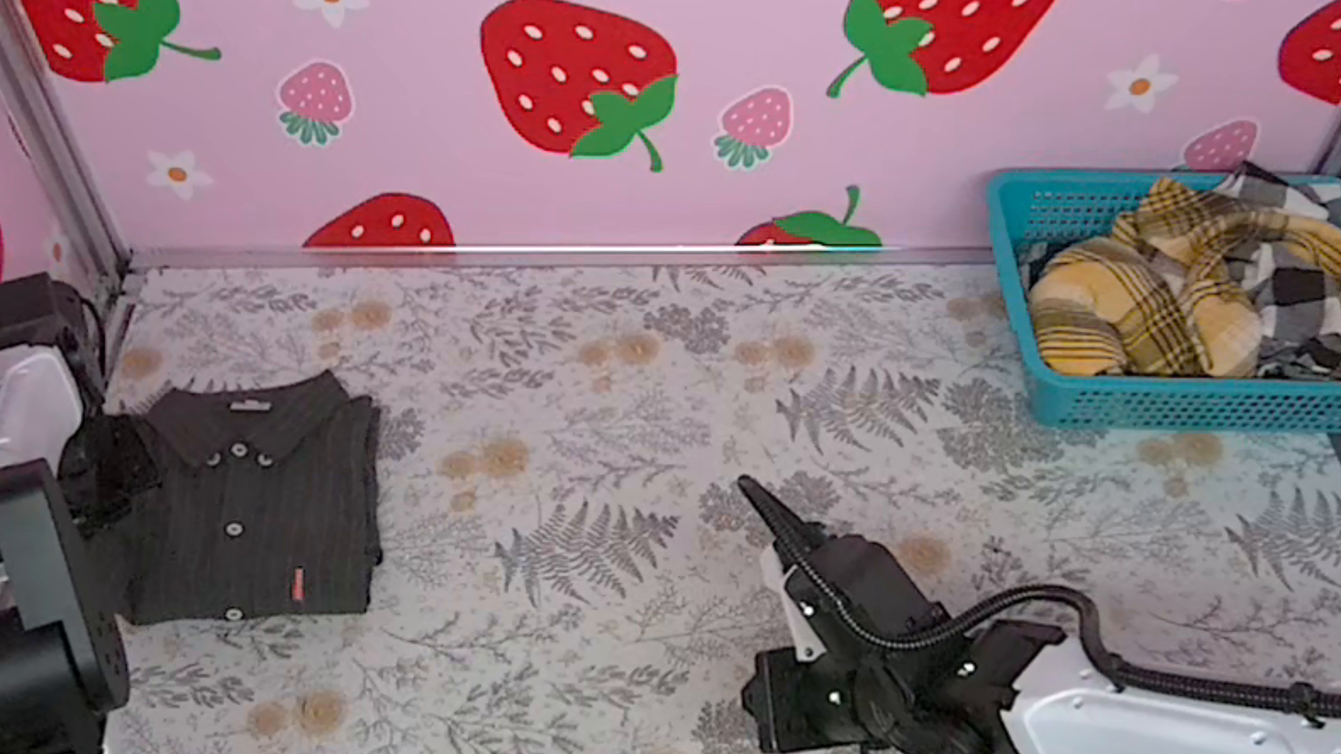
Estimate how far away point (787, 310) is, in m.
1.202
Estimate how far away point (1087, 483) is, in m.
1.066
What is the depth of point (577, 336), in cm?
117.7
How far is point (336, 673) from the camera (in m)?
0.957
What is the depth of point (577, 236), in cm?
125.2
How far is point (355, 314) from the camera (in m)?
1.194
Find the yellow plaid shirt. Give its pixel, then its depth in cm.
(1172, 288), 108.0 cm
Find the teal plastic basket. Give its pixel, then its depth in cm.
(1028, 209), 117.5 cm
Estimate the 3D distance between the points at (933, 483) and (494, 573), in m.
0.381
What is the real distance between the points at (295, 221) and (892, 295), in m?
0.601
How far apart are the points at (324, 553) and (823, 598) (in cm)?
45.8
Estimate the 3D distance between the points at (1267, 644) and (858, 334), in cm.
43.2
